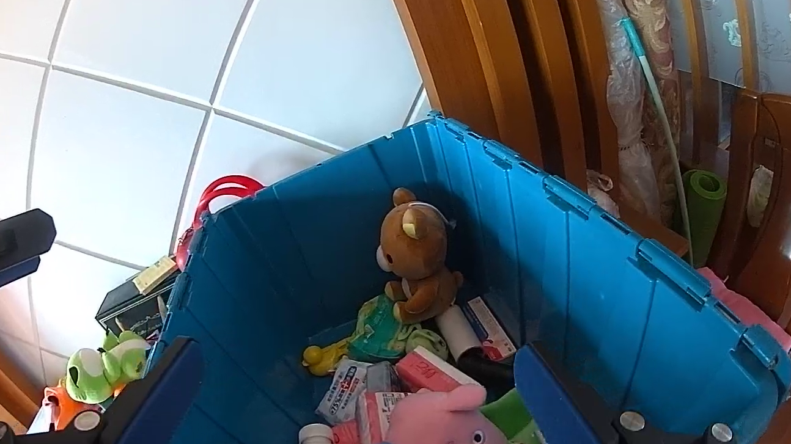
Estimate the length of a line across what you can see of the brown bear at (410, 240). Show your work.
Real size ≈ 20.9 cm
Opposite edges: (395, 190), (433, 317)
Size in pixels = √((433 − 395)² + (317 − 190)²) = 133 px
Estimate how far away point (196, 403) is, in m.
0.305
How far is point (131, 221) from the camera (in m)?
0.790
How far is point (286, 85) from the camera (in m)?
0.754
